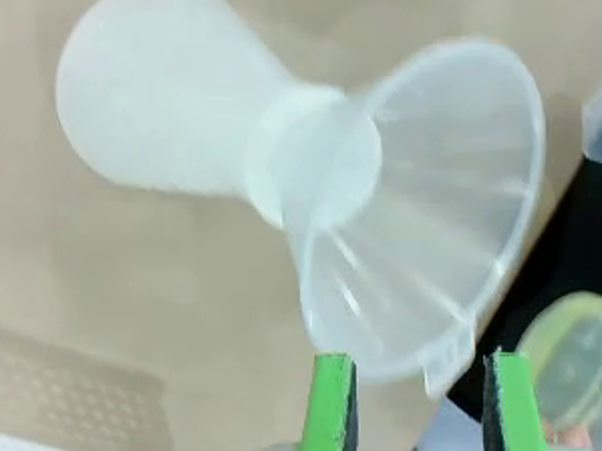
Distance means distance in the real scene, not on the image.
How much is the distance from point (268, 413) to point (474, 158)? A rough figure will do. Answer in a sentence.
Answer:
I get 299 millimetres.
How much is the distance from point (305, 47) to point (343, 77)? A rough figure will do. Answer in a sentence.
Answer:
I get 32 millimetres.
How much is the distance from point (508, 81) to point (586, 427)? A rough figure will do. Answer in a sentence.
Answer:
I get 203 millimetres.
